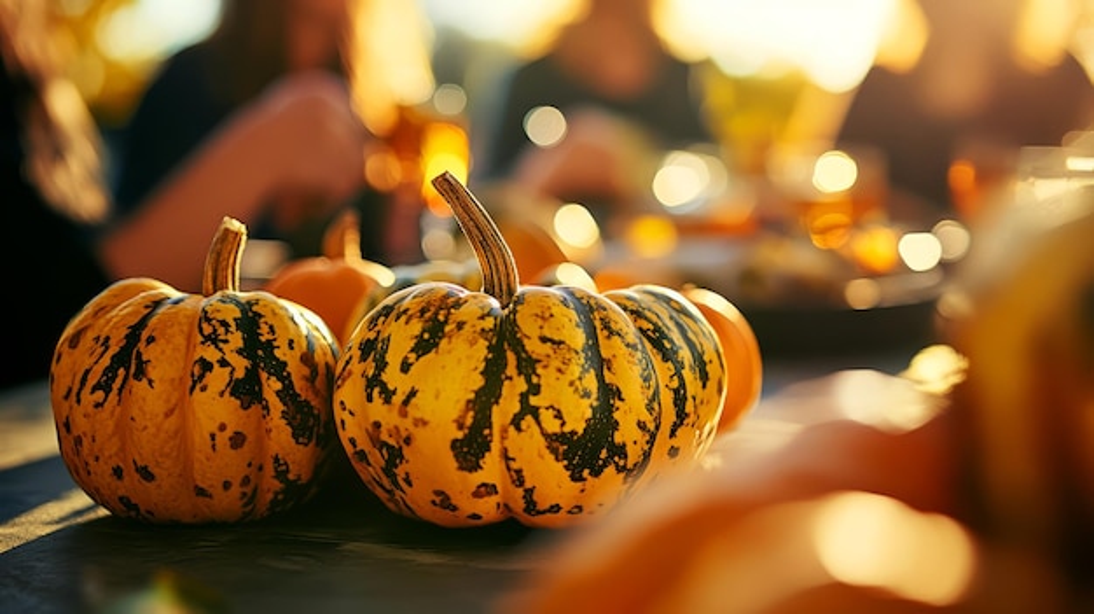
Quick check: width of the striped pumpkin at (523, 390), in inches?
I'd put it at 4.3 in.
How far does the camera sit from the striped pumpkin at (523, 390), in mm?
Roughly 565 mm from the viewpoint.
